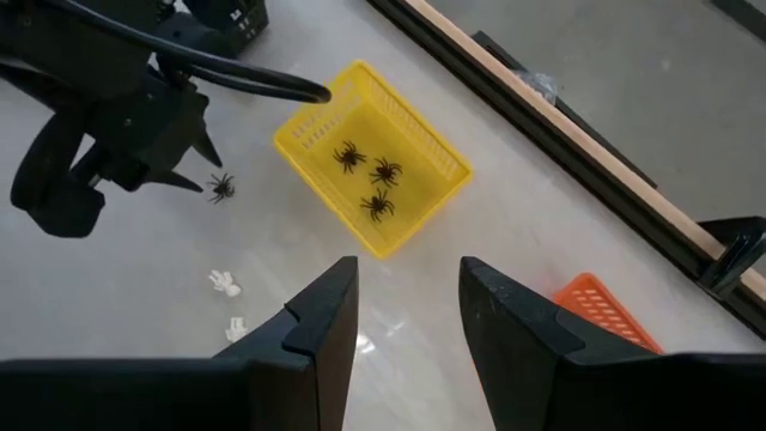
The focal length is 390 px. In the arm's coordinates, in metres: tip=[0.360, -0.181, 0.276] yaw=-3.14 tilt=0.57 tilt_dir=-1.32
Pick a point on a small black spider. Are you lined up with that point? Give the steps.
Small black spider: at (350, 156)
Where the gripper would land: (436, 286)
Gap right in the picture ≈ -0.084 m
Gap up in the picture ≈ 0.130 m
Picture right, in the arm's axes = (cos(yaw), sin(yaw)) = (cos(-3.14), sin(-3.14)) = (-1.000, -0.002)
Picture up, in the arm's axes = (-sin(yaw), cos(yaw)) = (0.002, -1.000)
Move = gap right × picture right + gap up × picture up = -0.084 × (-1.000, -0.002) + 0.130 × (0.002, -1.000) = (0.084, -0.130) m
Target = tip + move = (0.360, -0.181) + (0.084, -0.130) = (0.444, -0.311) m
Distance to move = √(0.084² + (-0.130)²) = 0.155 m
Lined up (within 0.02 m)? 0.155 ≥ 0.02, so no
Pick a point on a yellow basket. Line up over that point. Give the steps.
Yellow basket: at (368, 117)
Where the gripper would land: (436, 286)
Gap right in the picture ≈ -0.066 m
Gap up in the picture ≈ 0.170 m
Picture right, in the arm's axes = (cos(yaw), sin(yaw)) = (cos(-3.14), sin(-3.14)) = (-1.000, -0.002)
Picture up, in the arm's axes = (-sin(yaw), cos(yaw)) = (0.002, -1.000)
Move = gap right × picture right + gap up × picture up = -0.066 × (-1.000, -0.002) + 0.170 × (0.002, -1.000) = (0.066, -0.170) m
Target = tip + move = (0.360, -0.181) + (0.066, -0.170) = (0.426, -0.351) m
Distance to move = √(0.066² + (-0.170)²) = 0.182 m
Lined up before moving (within 0.02 m)? 0.182 ≥ 0.02, so no
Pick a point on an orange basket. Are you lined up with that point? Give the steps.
Orange basket: at (587, 298)
Where the gripper would land: (436, 286)
Gap right in the picture ≈ 0.130 m
Gap up in the picture ≈ -0.009 m
Picture right, in the arm's axes = (cos(yaw), sin(yaw)) = (cos(-3.14), sin(-3.14)) = (-1.000, -0.002)
Picture up, in the arm's axes = (-sin(yaw), cos(yaw)) = (0.002, -1.000)
Move = gap right × picture right + gap up × picture up = 0.130 × (-1.000, -0.002) + (-0.009) × (0.002, -1.000) = (-0.130, 0.009) m
Target = tip + move = (0.360, -0.181) + (-0.130, 0.009) = (0.230, -0.172) m
Distance to move = √((-0.130)² + 0.009²) = 0.130 m
Lined up (within 0.02 m)? 0.130 ≥ 0.02, so no
